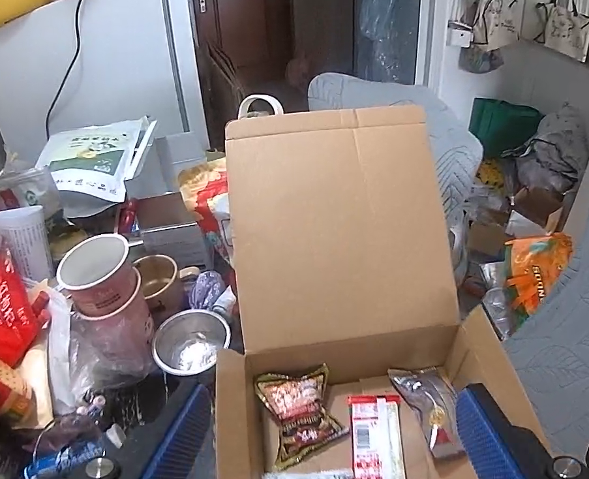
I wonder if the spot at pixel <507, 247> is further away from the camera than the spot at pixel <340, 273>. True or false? True
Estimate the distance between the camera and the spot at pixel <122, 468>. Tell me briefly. I'd estimate 7.4 cm.
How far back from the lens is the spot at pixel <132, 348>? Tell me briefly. Roughly 39.5 cm.
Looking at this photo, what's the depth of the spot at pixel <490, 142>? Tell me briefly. I'd estimate 188.6 cm.
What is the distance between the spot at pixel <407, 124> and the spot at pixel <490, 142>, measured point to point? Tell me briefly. ~175.5 cm
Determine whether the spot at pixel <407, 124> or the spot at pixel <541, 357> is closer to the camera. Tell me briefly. Looks like the spot at pixel <407, 124>.
